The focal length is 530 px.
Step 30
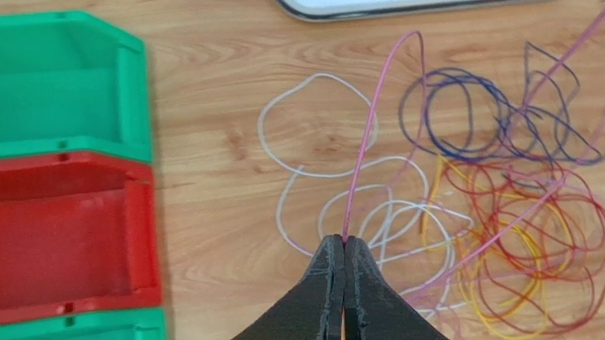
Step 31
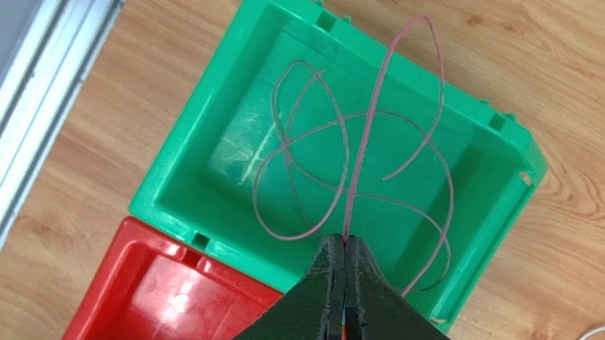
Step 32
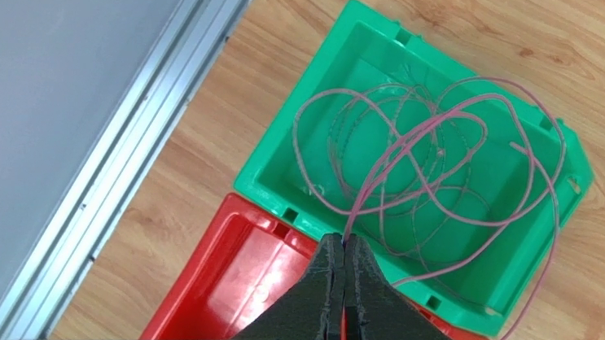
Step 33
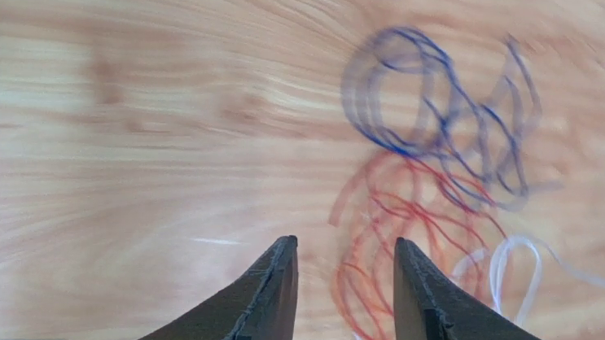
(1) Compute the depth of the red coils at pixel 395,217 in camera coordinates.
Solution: 42.2 cm.
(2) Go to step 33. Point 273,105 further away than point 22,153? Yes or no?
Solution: Yes.
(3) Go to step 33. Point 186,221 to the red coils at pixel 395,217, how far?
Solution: 16.7 cm.
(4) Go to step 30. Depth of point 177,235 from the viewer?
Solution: 48.2 cm.
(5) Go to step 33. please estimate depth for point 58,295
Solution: 31.3 cm.
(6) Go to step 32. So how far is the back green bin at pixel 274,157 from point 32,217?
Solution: 21.7 cm.
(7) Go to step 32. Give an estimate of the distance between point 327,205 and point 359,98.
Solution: 7.4 cm.
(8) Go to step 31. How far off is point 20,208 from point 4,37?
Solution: 10.3 cm.
